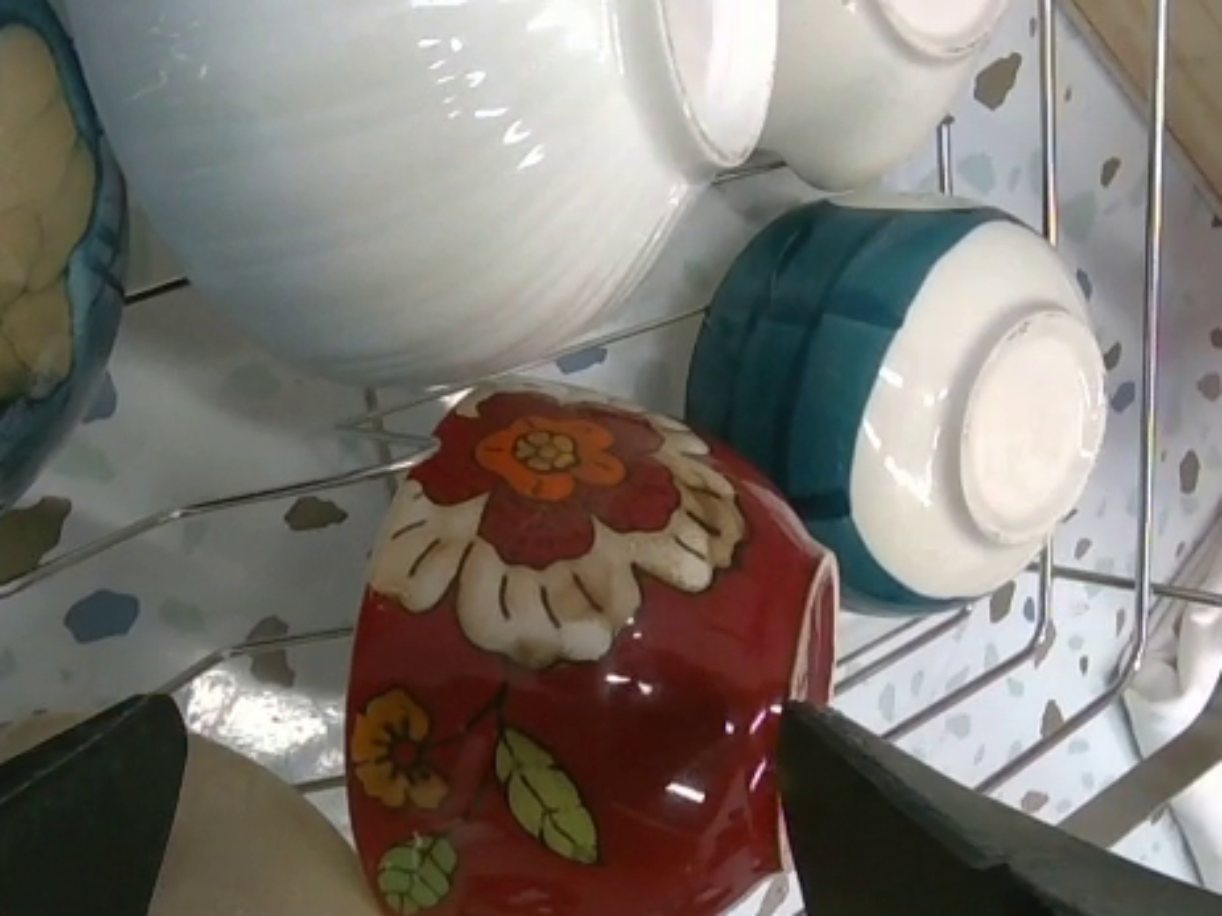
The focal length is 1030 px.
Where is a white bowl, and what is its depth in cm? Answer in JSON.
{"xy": [415, 135], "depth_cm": 12.6}
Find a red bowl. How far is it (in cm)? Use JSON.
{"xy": [597, 616], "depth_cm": 15.6}
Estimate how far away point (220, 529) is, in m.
0.24
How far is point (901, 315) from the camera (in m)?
0.23
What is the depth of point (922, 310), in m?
0.23
